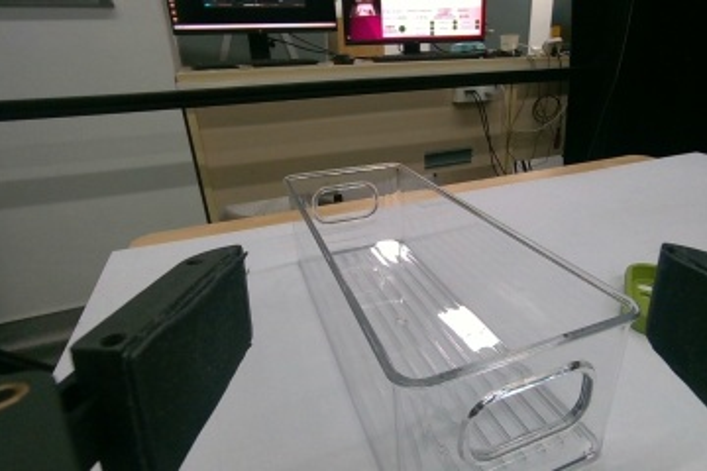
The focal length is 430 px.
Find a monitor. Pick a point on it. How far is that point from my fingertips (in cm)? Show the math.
Where the fingertips would meet: pixel (438, 263), depth ≈ 11.4 cm
Monitor: pixel (407, 24), depth ≈ 179.9 cm
Forward = object depth − fingertip depth = 179.9 − 11.4 = 168.5 cm
Right of the fingertips ≈ 1.3 cm
Down from the fingertips ≈ -90.1 cm
Total distance = √(forward² + right² + down²) = √(168.5² + 1.3² + (-90.1)²) = 191.1 cm
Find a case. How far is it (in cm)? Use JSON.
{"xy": [478, 330], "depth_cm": 26.9}
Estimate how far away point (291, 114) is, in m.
1.427
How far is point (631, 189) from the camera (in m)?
0.514
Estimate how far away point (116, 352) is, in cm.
5.5
